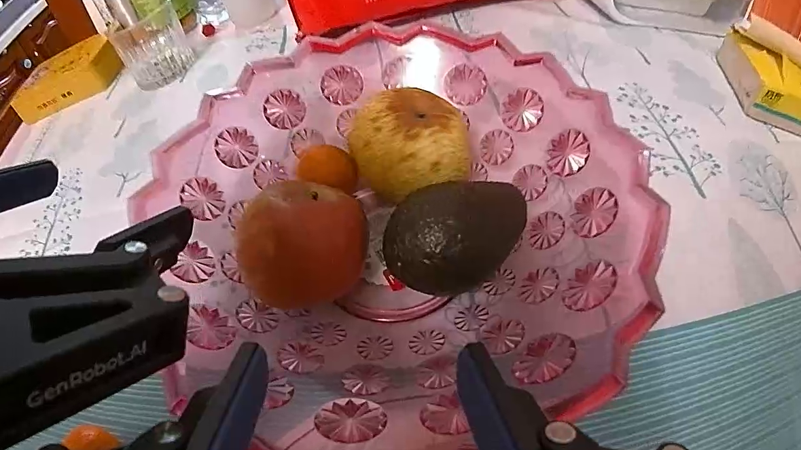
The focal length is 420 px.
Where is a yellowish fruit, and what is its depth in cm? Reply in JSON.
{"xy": [407, 138], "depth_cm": 21.1}
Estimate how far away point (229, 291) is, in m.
0.214
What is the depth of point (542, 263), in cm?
20.3
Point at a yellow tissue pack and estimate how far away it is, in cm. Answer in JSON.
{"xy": [90, 64], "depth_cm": 40.5}
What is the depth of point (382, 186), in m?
0.229
